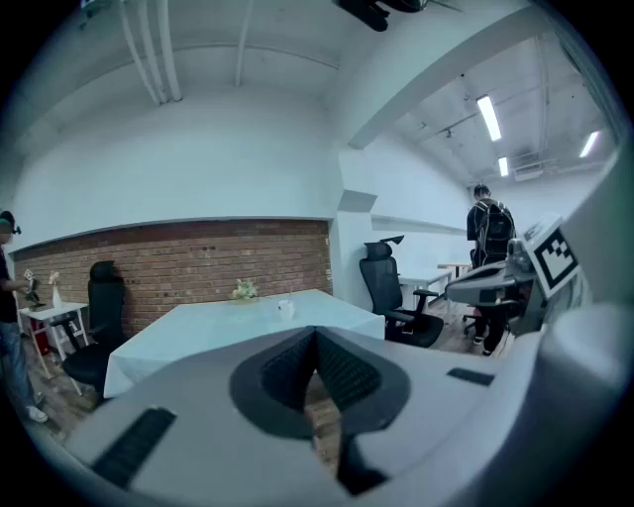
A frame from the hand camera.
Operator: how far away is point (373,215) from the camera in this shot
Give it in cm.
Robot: 160.3 cm
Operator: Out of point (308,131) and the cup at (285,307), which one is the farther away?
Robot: point (308,131)
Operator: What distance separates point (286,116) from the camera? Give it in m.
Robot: 1.221 m
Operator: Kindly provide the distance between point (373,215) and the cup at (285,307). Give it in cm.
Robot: 138.8 cm
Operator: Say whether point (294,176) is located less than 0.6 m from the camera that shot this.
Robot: no
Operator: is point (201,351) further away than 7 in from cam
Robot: yes
